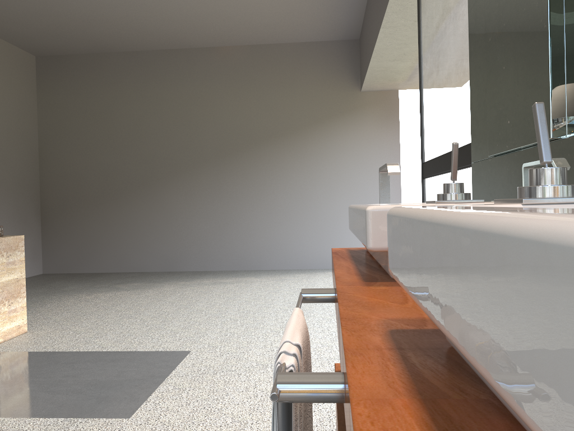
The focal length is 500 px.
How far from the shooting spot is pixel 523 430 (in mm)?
332

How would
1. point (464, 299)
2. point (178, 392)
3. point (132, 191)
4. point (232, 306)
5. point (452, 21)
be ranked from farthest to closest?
point (132, 191), point (452, 21), point (232, 306), point (178, 392), point (464, 299)

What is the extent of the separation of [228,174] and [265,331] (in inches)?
141

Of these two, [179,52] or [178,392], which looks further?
[179,52]

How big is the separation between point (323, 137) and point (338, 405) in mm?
5412

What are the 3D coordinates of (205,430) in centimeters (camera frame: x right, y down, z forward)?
(-31, 85, 192)

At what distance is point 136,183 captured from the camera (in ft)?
22.2

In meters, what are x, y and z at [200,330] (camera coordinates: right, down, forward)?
(-0.60, 0.84, 3.47)

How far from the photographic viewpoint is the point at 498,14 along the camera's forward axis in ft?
4.25

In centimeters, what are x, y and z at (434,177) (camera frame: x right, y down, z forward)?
(125, -28, 424)

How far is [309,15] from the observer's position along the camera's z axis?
564 centimetres

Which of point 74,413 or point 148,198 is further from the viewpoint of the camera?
point 148,198

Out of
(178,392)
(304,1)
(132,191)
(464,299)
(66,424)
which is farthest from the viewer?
(132,191)

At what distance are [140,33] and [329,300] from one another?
585cm

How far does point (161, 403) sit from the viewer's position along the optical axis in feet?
7.20

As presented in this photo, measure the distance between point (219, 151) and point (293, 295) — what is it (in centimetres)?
270

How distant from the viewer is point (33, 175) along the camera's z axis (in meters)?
6.74

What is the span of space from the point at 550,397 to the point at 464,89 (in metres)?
3.79

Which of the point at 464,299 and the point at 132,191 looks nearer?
the point at 464,299

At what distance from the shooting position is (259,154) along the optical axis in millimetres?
6628

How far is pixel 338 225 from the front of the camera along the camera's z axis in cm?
656

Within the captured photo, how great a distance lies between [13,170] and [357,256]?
20.1 feet

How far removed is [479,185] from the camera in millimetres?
1555
